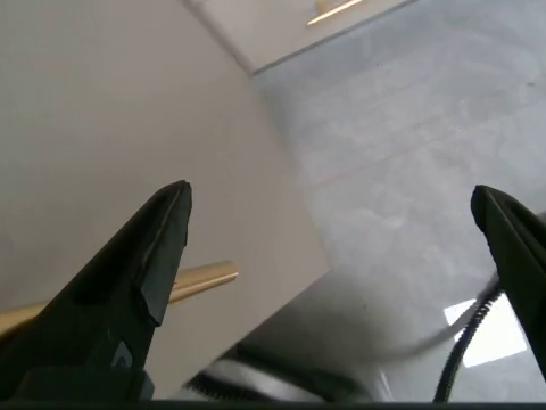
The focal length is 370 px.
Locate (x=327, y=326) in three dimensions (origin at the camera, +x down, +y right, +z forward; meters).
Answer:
(0.244, 0.110, 0.746)

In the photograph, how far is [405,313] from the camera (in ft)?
2.31

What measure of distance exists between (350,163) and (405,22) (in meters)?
0.31

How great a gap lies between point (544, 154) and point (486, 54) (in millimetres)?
228

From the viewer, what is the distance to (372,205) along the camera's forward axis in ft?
2.40

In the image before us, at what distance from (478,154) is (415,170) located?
0.12 m

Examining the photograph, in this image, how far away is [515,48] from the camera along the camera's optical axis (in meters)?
0.69

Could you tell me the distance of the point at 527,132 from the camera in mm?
668

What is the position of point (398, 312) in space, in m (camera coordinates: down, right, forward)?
(0.209, 0.245, 0.707)

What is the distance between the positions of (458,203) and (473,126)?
154mm

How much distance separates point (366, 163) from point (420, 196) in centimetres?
12.4

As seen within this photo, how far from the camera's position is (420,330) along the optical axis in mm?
694

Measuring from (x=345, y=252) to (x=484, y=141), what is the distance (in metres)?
0.34

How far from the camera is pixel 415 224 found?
0.71 metres

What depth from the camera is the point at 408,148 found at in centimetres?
72.2

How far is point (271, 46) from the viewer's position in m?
0.66

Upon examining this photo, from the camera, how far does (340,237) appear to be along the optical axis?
2.450 feet

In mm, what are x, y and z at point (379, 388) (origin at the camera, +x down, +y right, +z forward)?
(359, 208, 712)
